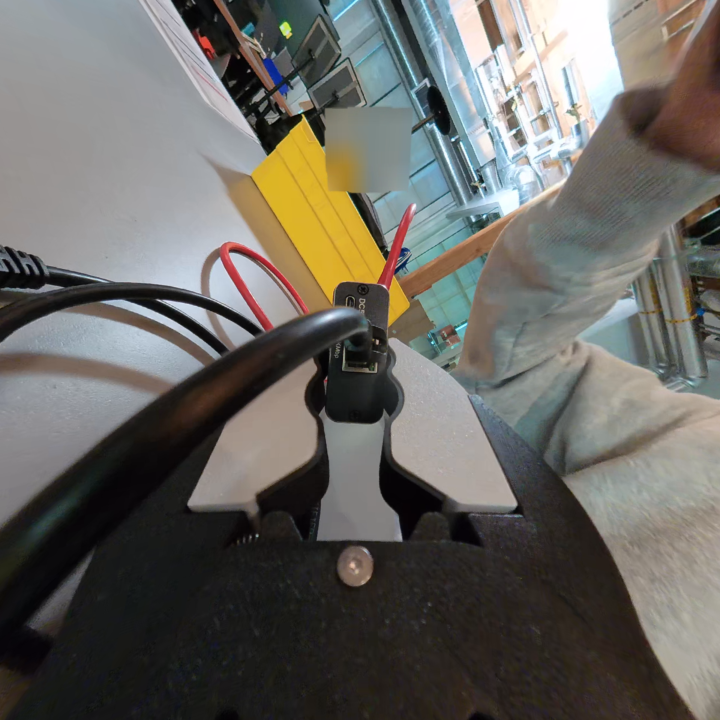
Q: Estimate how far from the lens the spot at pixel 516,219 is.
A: Approximately 23.7 centimetres.
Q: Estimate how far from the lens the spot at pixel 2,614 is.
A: Approximately 3.1 centimetres.
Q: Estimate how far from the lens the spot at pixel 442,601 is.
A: Approximately 4.6 centimetres.
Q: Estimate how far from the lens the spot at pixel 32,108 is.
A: Approximately 13.7 centimetres.
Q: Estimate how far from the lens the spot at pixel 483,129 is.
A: Approximately 446.4 centimetres.
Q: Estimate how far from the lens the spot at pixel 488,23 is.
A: Approximately 372.7 centimetres.
